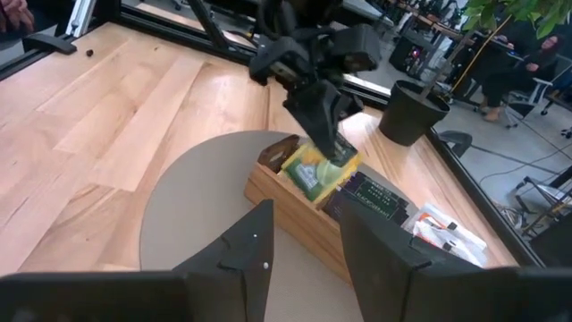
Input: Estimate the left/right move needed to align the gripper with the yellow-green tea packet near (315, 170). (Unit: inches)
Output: Compared with the fingertips, the yellow-green tea packet near (315, 170) sits off to the side by 1.0 inches to the right.
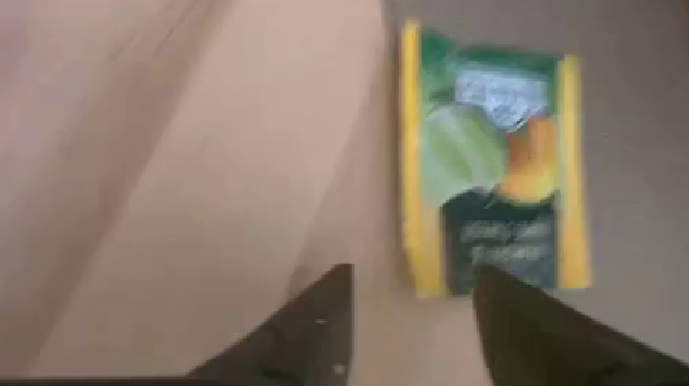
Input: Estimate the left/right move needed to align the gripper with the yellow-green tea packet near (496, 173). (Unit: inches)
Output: Compared with the fingertips, the yellow-green tea packet near (496, 173) sits off to the side by 1.0 inches to the right.
